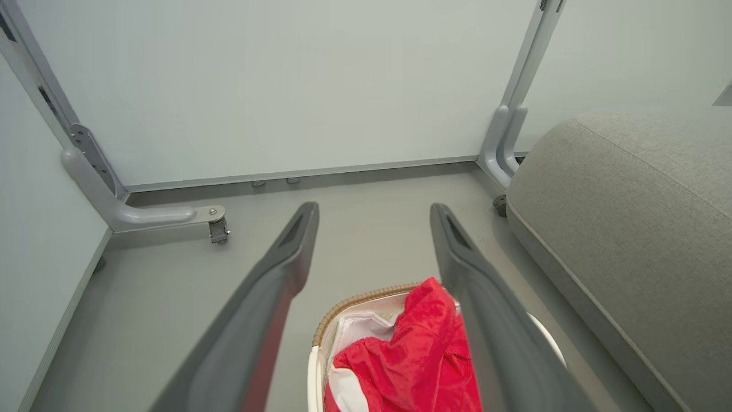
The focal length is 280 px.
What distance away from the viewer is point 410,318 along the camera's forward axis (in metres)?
0.383

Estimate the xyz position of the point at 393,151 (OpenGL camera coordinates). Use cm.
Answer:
(7.5, 19.0, -79.9)

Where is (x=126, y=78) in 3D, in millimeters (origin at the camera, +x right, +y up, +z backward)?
(-478, 275, -523)

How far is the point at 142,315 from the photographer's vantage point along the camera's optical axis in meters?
0.529

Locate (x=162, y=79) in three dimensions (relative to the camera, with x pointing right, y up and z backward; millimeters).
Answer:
(-414, 279, -541)

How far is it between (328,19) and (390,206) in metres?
0.471

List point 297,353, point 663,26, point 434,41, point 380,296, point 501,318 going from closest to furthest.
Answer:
point 501,318
point 380,296
point 297,353
point 434,41
point 663,26

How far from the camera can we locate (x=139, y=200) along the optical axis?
746 mm

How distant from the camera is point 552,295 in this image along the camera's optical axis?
0.618 meters

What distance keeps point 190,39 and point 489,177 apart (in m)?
0.891

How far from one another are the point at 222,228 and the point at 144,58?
14.57 inches

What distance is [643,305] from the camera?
15.58 inches

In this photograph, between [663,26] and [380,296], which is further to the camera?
[663,26]

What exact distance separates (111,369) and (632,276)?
0.873 m

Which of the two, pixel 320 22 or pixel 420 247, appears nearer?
pixel 320 22

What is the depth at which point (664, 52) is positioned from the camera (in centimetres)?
78.8

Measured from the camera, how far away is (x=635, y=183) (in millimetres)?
407

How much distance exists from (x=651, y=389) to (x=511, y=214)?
1.270 ft

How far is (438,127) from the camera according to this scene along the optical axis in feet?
2.563

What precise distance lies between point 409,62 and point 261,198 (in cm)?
52.9

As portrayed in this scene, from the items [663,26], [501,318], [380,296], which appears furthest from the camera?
[663,26]

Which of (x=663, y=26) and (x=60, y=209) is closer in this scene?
(x=60, y=209)

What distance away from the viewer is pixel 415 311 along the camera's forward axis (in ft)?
1.276
